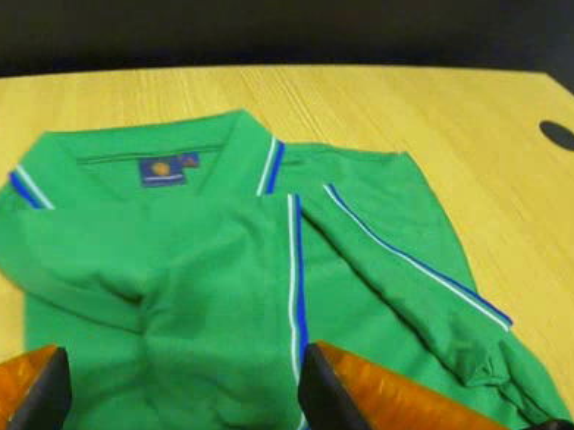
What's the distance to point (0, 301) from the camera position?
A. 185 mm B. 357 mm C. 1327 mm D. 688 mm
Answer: A.
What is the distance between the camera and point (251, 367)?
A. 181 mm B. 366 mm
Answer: A.
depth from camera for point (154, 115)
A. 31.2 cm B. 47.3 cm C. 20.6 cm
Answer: A.
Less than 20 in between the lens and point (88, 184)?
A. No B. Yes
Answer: B.
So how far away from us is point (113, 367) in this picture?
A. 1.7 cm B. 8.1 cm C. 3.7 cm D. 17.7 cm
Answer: D.
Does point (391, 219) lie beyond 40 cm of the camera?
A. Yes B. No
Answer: B.
